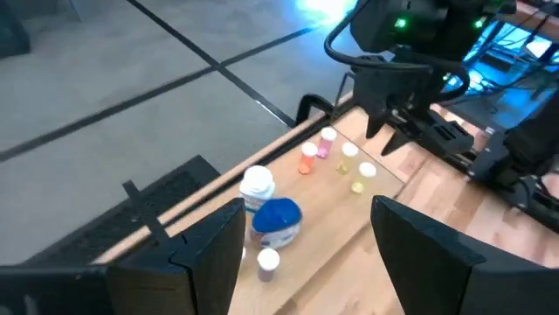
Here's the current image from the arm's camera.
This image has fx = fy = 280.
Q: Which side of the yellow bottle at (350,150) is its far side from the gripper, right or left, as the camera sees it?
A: right
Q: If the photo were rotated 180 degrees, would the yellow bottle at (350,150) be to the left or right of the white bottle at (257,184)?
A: left
